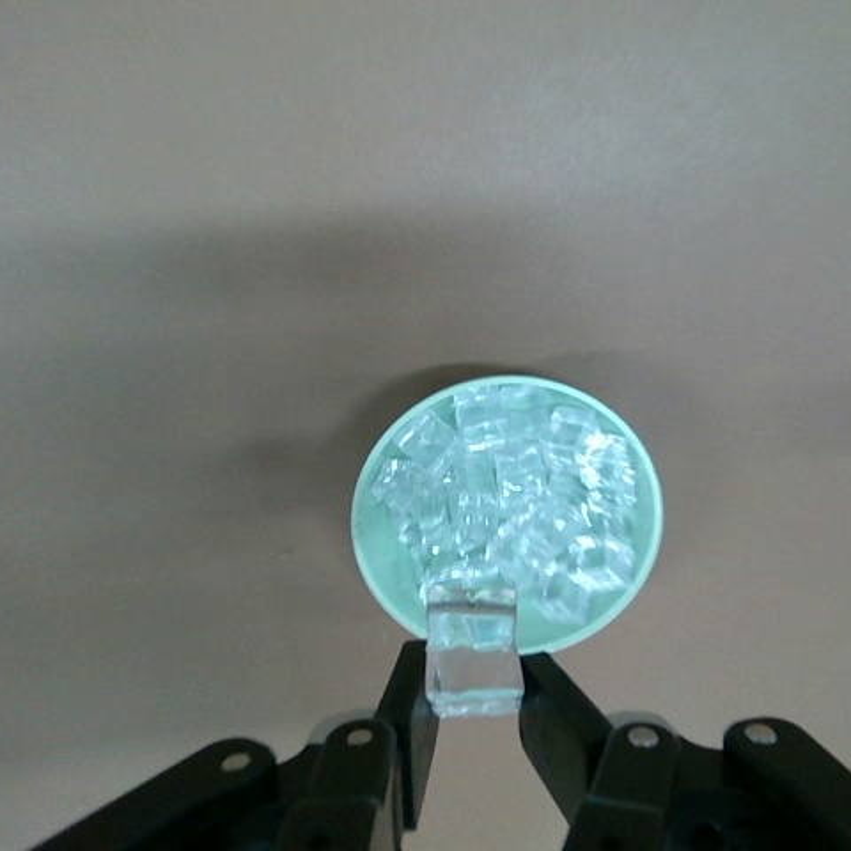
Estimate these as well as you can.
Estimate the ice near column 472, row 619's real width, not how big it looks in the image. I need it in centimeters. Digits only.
1.9

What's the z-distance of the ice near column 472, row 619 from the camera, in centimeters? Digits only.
15.5

